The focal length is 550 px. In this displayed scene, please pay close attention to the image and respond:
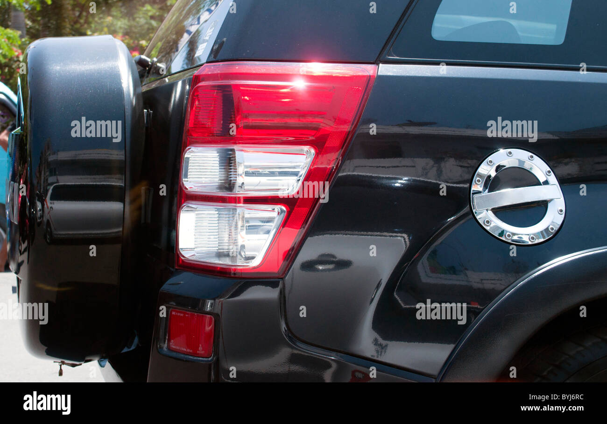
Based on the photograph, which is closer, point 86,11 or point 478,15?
point 478,15

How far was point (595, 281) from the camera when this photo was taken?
51.3 inches

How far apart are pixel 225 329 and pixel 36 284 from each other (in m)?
0.52

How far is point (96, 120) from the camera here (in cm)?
136

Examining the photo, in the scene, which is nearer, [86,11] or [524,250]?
[524,250]

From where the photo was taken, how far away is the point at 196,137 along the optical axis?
1.26 m

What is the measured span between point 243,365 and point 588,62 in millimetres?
1131

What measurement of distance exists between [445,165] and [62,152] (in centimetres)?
91

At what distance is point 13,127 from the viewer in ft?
13.5

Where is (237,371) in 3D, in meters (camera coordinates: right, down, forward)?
(-0.15, 0.35, 1.24)

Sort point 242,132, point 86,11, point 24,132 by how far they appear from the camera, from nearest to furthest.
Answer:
point 242,132
point 24,132
point 86,11

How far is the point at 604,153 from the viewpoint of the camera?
133cm

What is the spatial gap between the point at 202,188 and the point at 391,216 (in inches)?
17.0

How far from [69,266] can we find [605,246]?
1289 mm

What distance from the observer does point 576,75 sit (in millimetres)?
1378

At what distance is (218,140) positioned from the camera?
1242mm

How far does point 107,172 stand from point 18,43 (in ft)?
26.1

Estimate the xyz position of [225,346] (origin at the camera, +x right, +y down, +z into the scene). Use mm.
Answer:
(-171, 295, 1222)

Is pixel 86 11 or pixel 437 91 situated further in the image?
pixel 86 11

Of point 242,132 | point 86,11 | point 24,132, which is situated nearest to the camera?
point 242,132

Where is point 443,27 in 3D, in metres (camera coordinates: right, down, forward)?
(0.35, -0.46, 1.38)

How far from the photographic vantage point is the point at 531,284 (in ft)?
4.20

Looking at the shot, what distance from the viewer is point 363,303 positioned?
1250mm
